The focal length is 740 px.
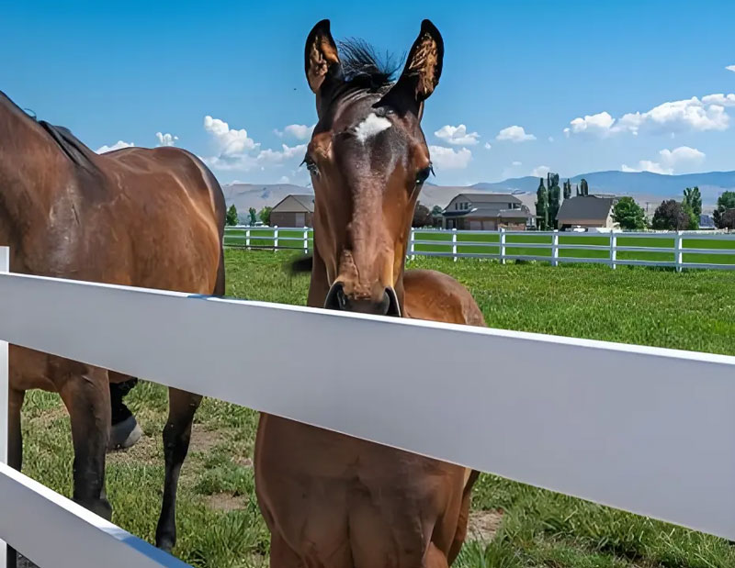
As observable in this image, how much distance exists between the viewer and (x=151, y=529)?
3.65 meters

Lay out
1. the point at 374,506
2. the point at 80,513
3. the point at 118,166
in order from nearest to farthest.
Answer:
the point at 80,513, the point at 374,506, the point at 118,166

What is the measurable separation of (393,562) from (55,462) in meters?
3.03

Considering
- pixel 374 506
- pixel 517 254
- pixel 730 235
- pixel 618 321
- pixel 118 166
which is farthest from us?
pixel 517 254

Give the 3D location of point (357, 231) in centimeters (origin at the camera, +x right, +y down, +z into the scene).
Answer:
(-3, -14, 191)

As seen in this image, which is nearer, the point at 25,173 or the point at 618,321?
the point at 25,173

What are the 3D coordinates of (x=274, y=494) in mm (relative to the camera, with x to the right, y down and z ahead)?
(-254, 574, 2008)

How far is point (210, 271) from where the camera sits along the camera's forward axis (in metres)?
4.62

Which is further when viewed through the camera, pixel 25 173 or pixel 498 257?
pixel 498 257

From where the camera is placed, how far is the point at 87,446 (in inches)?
119

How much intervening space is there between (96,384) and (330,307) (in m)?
1.68

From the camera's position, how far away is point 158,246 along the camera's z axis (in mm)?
3992

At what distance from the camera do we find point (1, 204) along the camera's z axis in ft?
10.4

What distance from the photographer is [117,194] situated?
3.73m

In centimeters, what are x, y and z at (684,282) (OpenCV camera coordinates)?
(622, -4, 1448)

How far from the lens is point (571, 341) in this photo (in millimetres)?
768

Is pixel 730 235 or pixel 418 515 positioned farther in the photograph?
pixel 730 235

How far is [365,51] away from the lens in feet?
8.02

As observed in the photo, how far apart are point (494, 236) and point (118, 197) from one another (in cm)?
1981

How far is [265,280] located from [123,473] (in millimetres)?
8797

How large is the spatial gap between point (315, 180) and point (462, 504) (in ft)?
4.26

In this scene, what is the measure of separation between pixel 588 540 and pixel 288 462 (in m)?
1.81

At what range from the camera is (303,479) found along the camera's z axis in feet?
6.39
